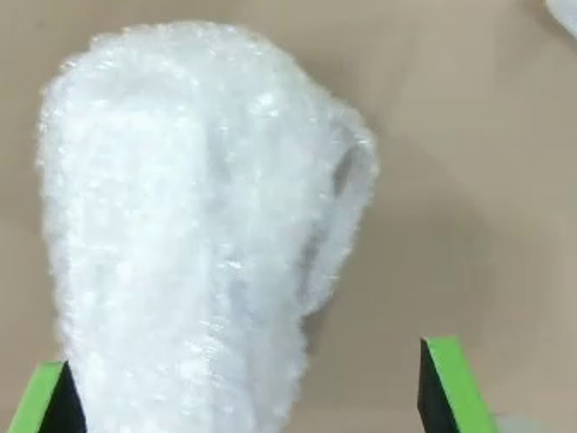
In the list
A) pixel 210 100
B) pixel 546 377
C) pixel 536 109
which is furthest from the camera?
pixel 546 377

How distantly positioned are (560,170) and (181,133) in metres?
0.152

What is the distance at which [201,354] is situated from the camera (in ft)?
0.542

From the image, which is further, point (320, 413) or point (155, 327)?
point (320, 413)

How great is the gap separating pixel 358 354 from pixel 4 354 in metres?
0.163

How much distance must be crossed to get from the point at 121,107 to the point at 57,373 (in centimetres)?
6.9

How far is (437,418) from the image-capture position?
0.399 feet

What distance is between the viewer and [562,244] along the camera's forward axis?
234 mm

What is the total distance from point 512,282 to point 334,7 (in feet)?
0.418

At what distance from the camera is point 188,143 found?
153 millimetres

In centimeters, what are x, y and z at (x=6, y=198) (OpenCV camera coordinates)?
(-12.2, -0.7, 25.1)

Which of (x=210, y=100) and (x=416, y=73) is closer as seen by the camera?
(x=210, y=100)

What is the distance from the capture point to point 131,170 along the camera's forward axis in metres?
0.157

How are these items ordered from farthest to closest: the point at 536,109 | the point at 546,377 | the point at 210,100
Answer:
the point at 546,377, the point at 536,109, the point at 210,100

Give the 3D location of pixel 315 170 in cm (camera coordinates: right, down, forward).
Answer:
(0.7, -1.2, 16.9)

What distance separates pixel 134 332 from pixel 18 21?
14.9cm

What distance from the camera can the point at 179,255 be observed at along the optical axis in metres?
0.158

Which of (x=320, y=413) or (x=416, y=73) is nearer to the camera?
(x=416, y=73)

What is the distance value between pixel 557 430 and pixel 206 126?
0.208 m

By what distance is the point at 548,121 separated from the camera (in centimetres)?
22.4

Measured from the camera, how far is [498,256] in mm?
237

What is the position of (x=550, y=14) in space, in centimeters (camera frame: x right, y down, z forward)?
(10.1, -7.5, 21.5)

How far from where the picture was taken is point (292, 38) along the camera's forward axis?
0.742 feet
